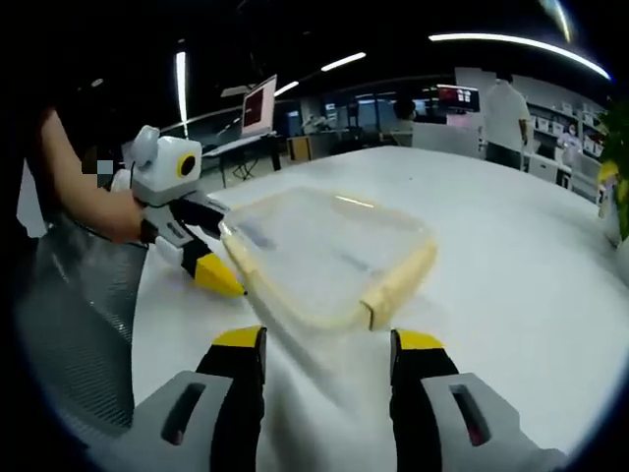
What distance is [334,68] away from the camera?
3.943 metres

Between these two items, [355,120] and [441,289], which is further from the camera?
[355,120]

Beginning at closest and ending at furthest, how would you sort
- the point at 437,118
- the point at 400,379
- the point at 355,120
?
the point at 400,379 < the point at 437,118 < the point at 355,120

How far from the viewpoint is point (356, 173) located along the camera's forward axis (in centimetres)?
55.0

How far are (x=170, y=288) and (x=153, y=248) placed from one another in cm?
20.2

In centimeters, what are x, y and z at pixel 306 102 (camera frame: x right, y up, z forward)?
(-43.0, 368.1, 472.9)

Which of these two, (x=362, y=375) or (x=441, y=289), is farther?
(x=441, y=289)

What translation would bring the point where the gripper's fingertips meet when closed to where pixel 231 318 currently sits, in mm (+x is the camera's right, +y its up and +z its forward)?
(-96, -18, 44)

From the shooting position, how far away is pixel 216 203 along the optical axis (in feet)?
0.778

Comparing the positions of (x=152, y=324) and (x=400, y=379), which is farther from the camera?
(x=152, y=324)

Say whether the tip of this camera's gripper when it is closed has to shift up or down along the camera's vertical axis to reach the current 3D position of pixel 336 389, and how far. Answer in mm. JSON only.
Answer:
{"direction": "down", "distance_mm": 41}

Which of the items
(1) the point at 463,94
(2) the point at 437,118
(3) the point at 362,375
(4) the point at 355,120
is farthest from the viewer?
(4) the point at 355,120

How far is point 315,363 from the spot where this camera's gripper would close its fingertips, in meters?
0.035

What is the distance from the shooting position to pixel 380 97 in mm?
3898

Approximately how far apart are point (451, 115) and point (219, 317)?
3434 millimetres

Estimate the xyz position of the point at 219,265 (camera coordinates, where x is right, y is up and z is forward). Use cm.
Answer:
(-8.9, -2.2, 16.5)

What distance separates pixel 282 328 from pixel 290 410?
7.0 cm

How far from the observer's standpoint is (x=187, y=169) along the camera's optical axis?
0.178 meters

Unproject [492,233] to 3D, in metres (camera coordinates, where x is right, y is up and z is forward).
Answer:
(0.242, 0.009, 0.223)

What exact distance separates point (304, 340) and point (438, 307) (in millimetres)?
114

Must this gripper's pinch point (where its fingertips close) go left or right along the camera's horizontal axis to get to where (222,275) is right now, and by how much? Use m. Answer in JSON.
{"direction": "left", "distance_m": 0.096}

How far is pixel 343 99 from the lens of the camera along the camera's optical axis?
14.160ft

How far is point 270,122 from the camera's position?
675mm

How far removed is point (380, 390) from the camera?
10.3 cm

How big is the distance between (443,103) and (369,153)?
2.545 m

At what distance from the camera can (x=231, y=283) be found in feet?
0.534

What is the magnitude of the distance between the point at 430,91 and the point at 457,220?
16.006 feet
